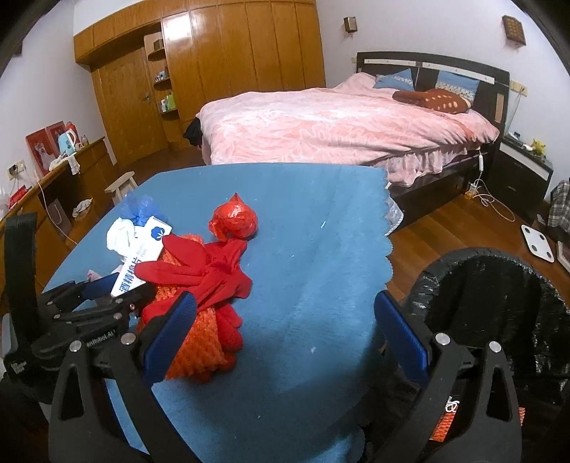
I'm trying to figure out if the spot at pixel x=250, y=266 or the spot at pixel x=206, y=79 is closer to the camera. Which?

spot at pixel x=250, y=266

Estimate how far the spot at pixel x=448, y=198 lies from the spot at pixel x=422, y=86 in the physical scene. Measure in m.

1.26

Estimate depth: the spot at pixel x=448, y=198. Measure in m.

1.03

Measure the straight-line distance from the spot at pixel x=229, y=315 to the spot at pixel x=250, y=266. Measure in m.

0.07

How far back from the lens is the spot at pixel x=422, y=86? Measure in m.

1.39

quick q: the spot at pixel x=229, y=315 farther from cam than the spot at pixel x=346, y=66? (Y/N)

N

